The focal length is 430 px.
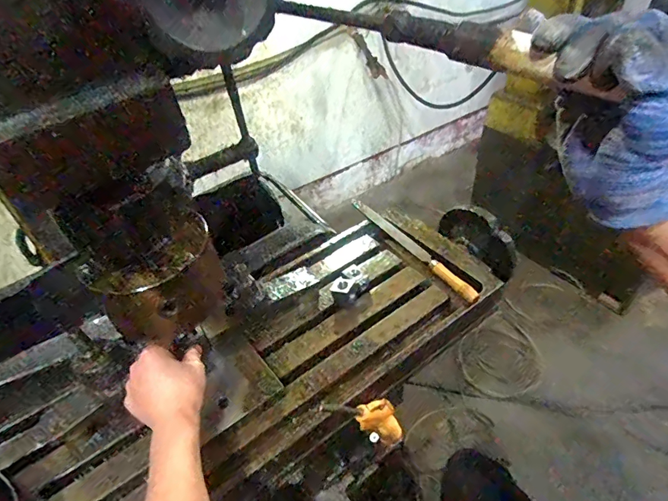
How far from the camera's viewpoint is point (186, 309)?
52.7cm

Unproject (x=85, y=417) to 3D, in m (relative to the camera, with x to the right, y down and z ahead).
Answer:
(-0.293, 0.196, 0.511)

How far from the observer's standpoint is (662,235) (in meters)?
0.275

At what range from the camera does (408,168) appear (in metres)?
2.349

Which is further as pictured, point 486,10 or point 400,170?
point 400,170

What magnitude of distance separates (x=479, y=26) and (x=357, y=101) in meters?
0.632

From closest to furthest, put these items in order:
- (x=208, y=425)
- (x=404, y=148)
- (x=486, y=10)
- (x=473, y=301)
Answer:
(x=208, y=425) → (x=473, y=301) → (x=486, y=10) → (x=404, y=148)

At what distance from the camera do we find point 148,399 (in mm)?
430

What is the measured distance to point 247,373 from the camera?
0.516 metres

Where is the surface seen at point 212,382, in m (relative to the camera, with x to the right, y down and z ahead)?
(-0.142, 0.155, 0.509)

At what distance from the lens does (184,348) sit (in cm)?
50.8

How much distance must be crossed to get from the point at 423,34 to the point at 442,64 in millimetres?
214

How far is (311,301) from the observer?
0.606m

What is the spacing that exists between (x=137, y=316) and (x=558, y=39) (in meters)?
0.473

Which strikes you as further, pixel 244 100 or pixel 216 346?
pixel 244 100

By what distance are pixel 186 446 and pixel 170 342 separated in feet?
0.490

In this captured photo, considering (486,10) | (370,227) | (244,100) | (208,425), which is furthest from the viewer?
(486,10)

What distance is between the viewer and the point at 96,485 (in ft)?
1.533

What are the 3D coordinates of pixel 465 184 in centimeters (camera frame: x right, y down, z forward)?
(74.2, -37.1, 245.8)

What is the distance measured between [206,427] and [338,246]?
0.336 meters

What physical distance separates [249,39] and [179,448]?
33.0 centimetres

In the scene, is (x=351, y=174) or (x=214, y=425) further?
(x=351, y=174)

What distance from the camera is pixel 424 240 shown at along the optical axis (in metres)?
0.699
